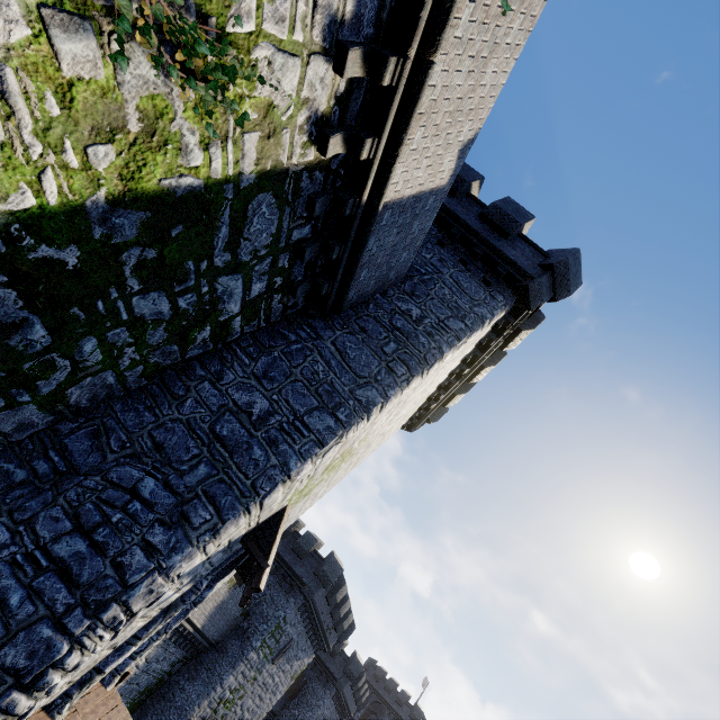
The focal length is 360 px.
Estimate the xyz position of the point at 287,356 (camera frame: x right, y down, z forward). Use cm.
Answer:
(-156, -8, 776)

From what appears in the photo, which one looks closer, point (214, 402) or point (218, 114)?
point (218, 114)

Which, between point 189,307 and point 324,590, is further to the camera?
point 324,590

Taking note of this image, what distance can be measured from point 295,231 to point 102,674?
869cm

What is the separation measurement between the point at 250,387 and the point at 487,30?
22.7ft

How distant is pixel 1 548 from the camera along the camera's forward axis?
4492 mm

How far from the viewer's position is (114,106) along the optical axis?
3.29m

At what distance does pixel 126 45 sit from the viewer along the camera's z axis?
120 inches

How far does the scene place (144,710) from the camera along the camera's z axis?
21031mm

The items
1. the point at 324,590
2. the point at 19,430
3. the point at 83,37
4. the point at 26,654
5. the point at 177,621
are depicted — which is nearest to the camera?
the point at 83,37

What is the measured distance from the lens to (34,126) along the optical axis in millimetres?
3020

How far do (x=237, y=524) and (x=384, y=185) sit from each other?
20.6 feet

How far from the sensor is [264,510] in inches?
270

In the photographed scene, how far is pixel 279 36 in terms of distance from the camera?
3.82 meters

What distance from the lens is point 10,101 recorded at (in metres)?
2.82

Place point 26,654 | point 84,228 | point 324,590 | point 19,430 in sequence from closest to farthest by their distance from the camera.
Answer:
point 84,228 → point 26,654 → point 19,430 → point 324,590

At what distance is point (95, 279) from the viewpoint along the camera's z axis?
4.39m

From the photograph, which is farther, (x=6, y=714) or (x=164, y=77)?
(x=6, y=714)

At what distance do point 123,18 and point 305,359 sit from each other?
226 inches

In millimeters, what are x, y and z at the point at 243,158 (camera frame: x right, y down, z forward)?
(-1479, -2566, 4574)

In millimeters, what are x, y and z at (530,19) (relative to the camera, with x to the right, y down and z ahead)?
(2698, -5388, 5699)

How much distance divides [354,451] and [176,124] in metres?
8.92

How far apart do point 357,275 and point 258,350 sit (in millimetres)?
2732
